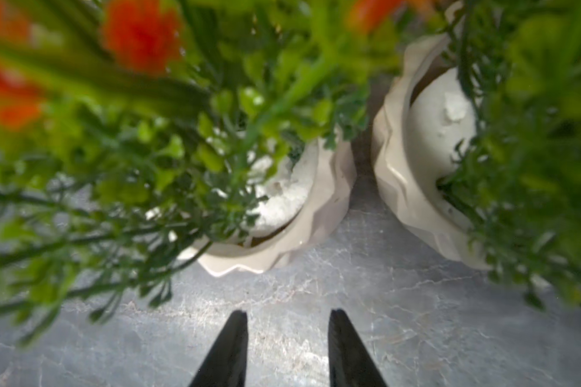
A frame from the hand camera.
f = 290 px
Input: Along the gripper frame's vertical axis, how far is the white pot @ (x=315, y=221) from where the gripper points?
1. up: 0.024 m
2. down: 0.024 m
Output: 1. up: 0.024 m
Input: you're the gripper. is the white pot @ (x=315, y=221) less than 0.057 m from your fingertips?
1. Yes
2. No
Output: 1. Yes
